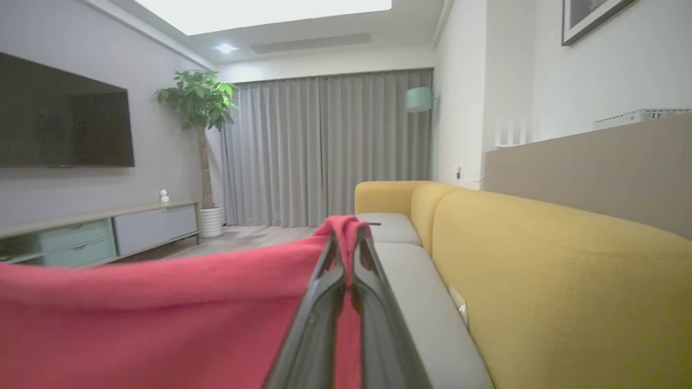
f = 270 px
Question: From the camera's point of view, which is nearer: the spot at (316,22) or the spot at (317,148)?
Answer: the spot at (316,22)

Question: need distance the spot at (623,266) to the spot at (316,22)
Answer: 11.2 feet

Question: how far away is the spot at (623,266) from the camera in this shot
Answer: 1.3 feet

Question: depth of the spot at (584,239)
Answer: 1.5 feet

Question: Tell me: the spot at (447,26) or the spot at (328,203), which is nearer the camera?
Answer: the spot at (447,26)

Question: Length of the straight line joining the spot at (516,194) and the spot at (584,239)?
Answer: 2.8 feet

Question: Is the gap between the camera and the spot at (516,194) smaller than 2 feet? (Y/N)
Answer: N

